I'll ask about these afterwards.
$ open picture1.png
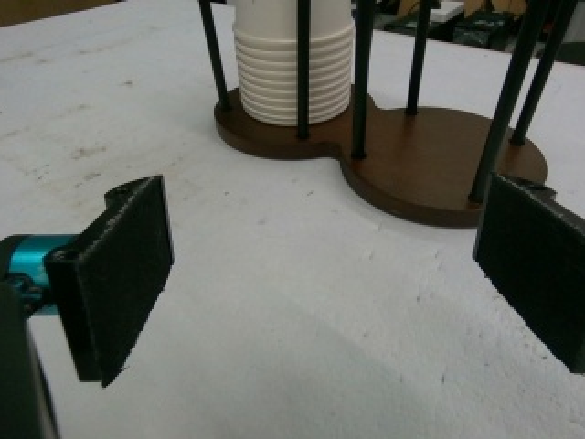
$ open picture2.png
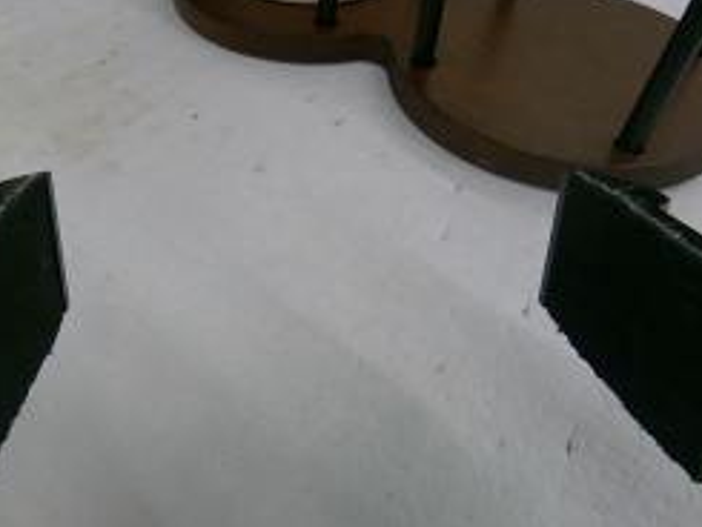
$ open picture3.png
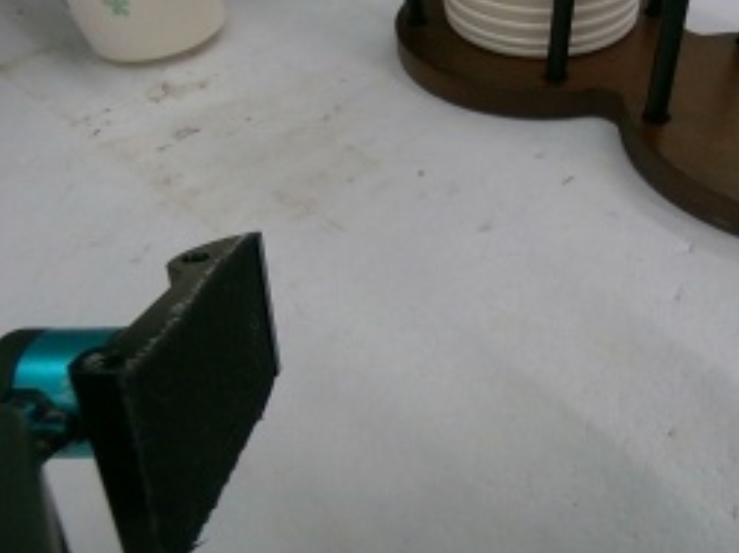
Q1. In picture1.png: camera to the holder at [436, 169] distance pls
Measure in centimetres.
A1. About 20.1 centimetres.

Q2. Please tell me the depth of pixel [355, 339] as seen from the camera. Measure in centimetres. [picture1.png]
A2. About 14.2 centimetres.

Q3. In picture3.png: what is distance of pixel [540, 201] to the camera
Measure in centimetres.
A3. About 18.1 centimetres.

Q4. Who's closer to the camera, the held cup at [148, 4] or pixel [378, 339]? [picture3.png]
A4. Pixel [378, 339].

